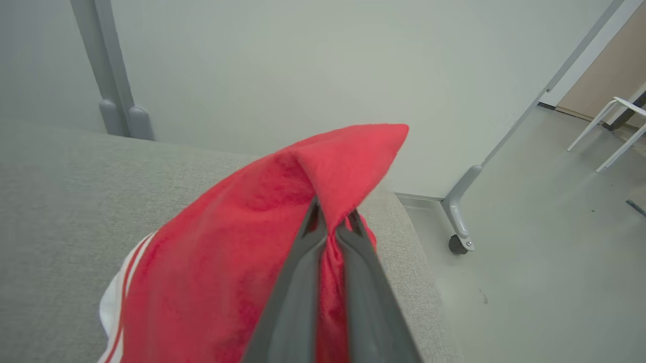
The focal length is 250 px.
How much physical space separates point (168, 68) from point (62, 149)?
0.981ft

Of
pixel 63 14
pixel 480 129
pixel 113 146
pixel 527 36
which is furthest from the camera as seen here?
pixel 480 129

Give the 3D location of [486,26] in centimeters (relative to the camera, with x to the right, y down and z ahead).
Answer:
(34.3, -32.2, 50.3)

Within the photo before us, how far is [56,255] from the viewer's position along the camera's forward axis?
19.2cm

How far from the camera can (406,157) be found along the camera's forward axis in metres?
0.741

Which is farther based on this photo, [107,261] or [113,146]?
[113,146]

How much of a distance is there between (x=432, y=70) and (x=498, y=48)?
0.478 ft

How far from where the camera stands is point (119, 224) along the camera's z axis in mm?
228

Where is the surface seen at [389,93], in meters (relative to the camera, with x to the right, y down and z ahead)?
(0.160, -0.208, 0.589)

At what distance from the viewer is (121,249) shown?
0.693 ft

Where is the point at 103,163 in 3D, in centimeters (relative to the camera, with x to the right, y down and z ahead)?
(-25.0, -2.0, 27.6)

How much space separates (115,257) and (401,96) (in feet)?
1.969

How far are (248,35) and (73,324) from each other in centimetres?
49.2

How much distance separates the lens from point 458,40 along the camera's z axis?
51.9 cm

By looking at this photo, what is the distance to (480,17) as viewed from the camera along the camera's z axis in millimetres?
491

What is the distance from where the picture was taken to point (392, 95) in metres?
0.592

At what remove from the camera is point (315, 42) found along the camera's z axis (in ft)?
1.616

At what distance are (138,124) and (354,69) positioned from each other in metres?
0.521

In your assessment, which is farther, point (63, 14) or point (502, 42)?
point (502, 42)

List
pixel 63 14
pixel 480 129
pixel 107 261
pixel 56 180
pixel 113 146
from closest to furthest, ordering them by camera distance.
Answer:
pixel 107 261 < pixel 56 180 < pixel 113 146 < pixel 63 14 < pixel 480 129

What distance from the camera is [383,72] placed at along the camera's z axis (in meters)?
0.550

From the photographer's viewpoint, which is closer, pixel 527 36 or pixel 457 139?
pixel 527 36

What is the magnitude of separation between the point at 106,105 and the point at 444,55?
767mm
